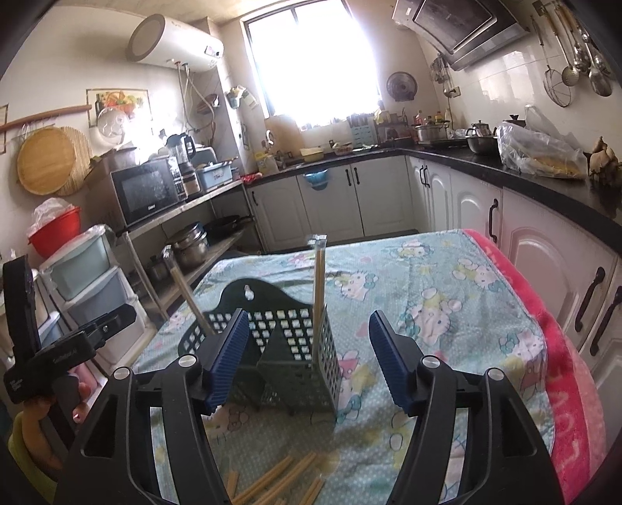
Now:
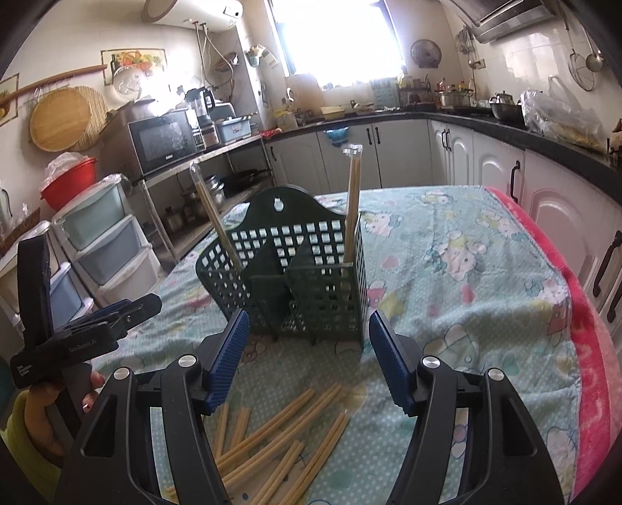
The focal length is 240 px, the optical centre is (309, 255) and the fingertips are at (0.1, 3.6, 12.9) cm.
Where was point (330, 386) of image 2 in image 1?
[307, 453]
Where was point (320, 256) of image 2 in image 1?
[293, 339]
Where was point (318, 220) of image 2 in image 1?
[287, 308]
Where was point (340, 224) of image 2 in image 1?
[308, 312]
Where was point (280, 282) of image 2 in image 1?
[255, 371]
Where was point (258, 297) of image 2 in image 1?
[237, 379]
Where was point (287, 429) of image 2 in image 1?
[271, 489]
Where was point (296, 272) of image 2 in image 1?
[268, 366]
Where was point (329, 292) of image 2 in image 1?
[299, 380]
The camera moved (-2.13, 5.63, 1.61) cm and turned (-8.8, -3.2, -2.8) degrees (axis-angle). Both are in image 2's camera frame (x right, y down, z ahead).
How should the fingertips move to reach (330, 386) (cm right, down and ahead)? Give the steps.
Match in image 1: (307, 453)
Lens distortion: too large to triangulate
Depth by eye ~ 21.2 cm
Right of the camera ~ 2.1 cm
Down from the camera ~ 13.0 cm
Offset = (right, down, depth) - fingertips = (2.1, 13.0, 21.2) - (0.1, 3.6, 12.9) = (2.0, 9.4, 8.3) cm
Between the fingers? no
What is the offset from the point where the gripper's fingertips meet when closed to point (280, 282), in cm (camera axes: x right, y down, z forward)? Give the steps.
Match in image 1: (255, 371)
Lens distortion: too large to triangulate
Depth by eye ~ 22.7 cm
Right of the camera = (x - centre x) * depth / focal length = (280 - 309) * 22.7 / 240 = -2.7 cm
Down from the camera = (y - centre y) * depth / focal length = (282 - 255) * 22.7 / 240 = 2.6 cm
Offset = (right, down, depth) - fingertips = (-2.7, 2.6, 22.7) - (0.1, 3.6, 12.9) = (-2.8, -1.0, 9.8) cm
Between the fingers? no
